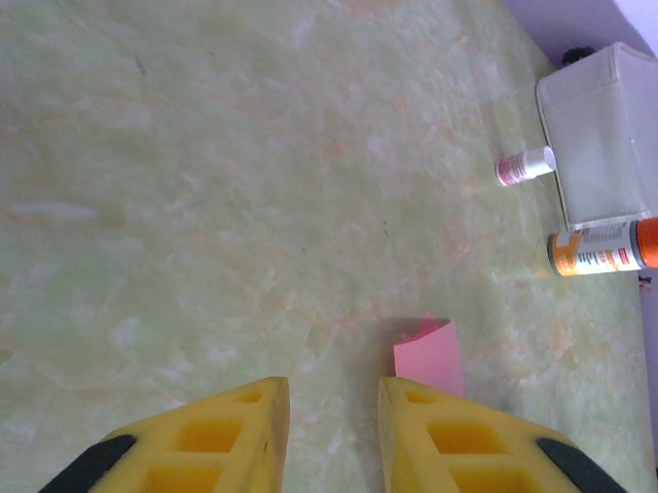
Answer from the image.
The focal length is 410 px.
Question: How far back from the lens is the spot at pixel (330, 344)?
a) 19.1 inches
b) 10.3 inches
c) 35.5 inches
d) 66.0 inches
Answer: b

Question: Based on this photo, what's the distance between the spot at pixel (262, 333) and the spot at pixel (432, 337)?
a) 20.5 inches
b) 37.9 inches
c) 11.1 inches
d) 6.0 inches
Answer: d

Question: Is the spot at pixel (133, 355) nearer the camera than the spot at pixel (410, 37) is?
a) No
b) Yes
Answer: b

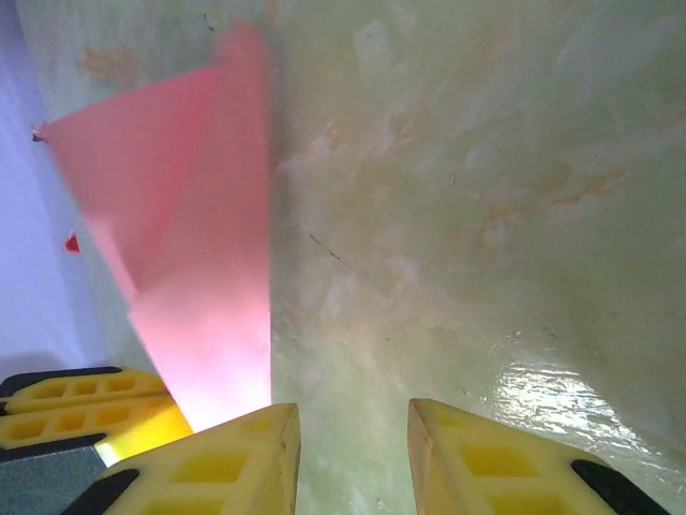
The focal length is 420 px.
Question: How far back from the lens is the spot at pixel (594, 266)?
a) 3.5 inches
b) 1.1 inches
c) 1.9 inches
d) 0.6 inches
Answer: a

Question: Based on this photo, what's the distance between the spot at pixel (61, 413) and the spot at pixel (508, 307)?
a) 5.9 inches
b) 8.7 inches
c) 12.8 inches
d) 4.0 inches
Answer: a

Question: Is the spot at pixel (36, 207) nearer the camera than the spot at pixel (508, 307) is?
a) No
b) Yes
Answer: a

